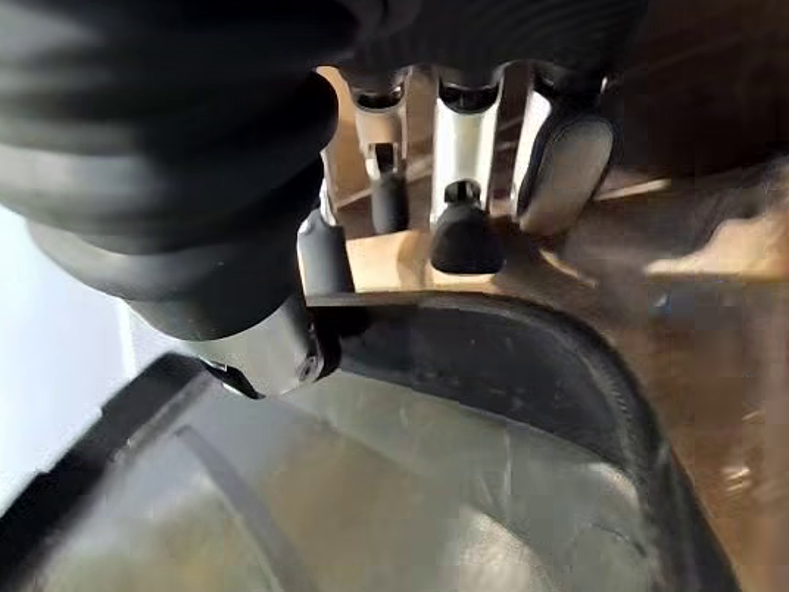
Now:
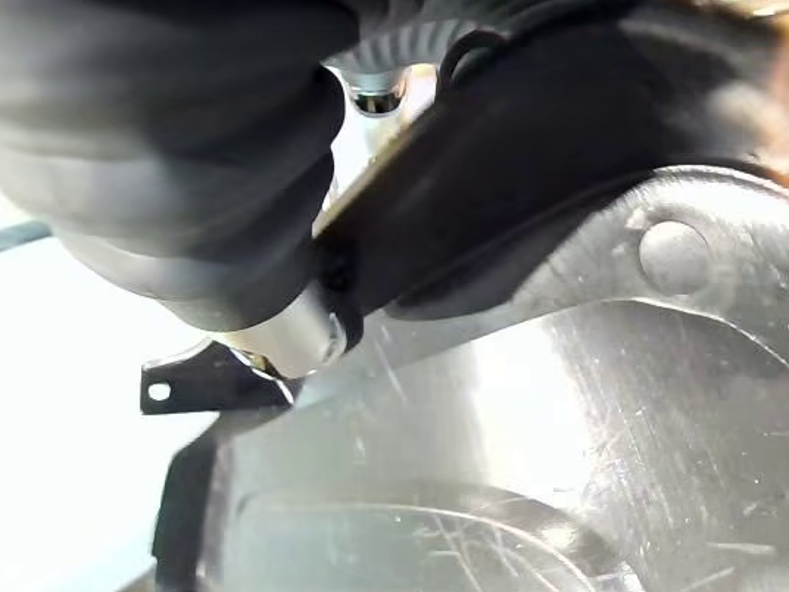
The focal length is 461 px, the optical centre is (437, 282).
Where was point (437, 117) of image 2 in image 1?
moved
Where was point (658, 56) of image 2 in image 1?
moved
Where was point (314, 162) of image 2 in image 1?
on the gripper
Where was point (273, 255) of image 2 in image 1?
on the gripper
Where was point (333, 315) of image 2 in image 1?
on the gripper
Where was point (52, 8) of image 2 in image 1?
on the gripper
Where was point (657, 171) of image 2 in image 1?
moved
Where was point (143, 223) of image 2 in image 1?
on the gripper
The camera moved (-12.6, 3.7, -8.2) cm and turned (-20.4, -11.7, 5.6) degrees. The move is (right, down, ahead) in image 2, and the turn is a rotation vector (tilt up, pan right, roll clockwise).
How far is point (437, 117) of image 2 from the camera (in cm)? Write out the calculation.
In image 1: it moved, so can't triangulate
Estimated depth ≈ 10.6 cm
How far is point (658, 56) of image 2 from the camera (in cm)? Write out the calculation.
In image 1: it moved, so can't triangulate
Estimated depth ≈ 8.3 cm
